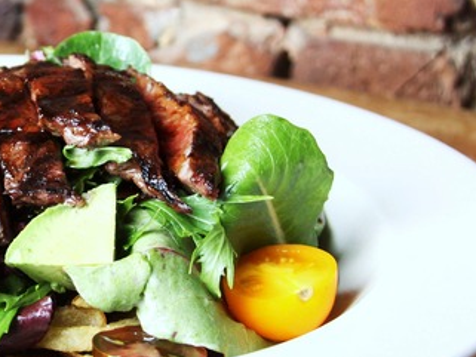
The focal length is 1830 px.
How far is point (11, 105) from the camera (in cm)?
52.2
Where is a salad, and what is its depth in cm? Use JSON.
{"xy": [24, 221], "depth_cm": 51.5}
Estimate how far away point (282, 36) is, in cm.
84.9
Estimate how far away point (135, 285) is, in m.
0.497
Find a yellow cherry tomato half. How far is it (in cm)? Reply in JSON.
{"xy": [282, 289], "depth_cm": 50.3}
